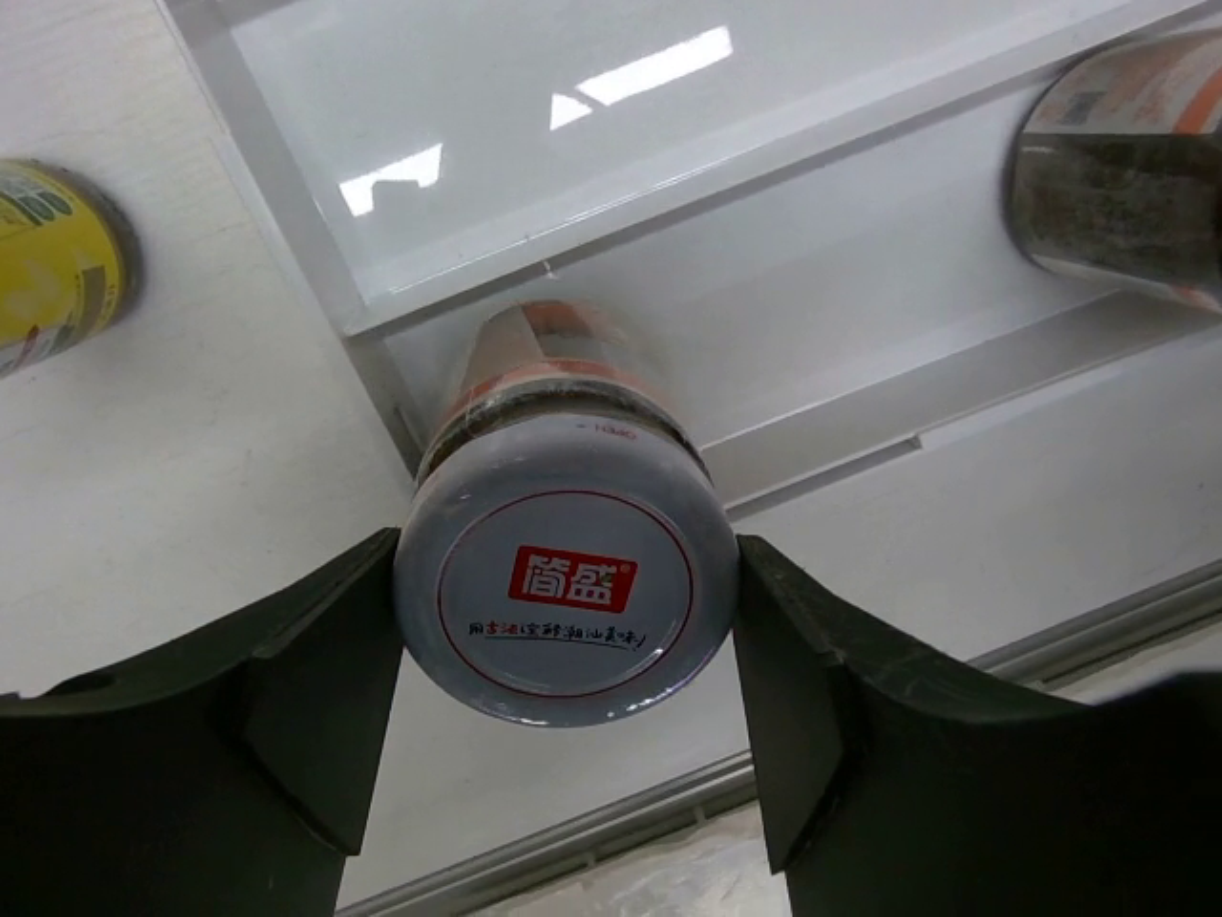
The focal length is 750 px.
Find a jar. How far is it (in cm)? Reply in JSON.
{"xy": [1117, 153], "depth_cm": 17.3}
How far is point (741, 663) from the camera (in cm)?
13.6
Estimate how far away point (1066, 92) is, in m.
0.20
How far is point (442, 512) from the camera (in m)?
0.12
